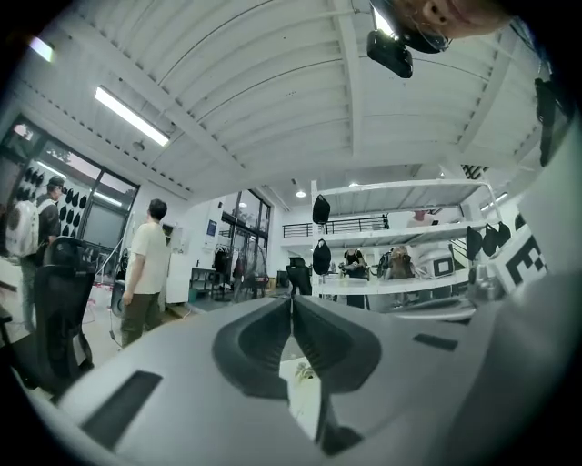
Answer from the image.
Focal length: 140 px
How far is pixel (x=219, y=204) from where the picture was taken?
403.2 centimeters

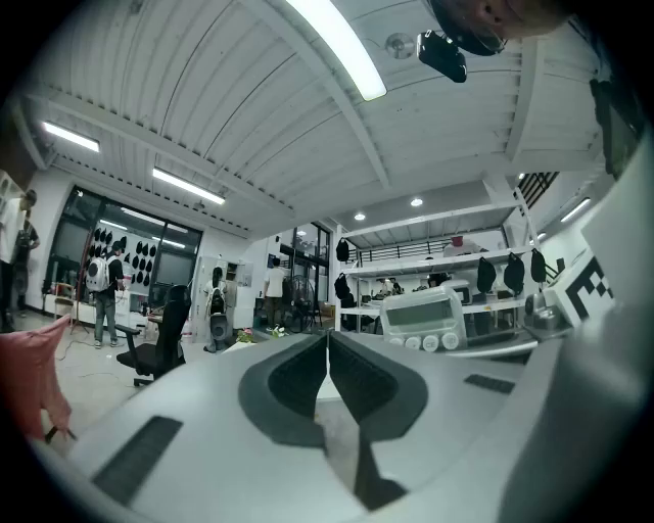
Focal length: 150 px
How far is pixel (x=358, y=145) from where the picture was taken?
162.4 centimeters

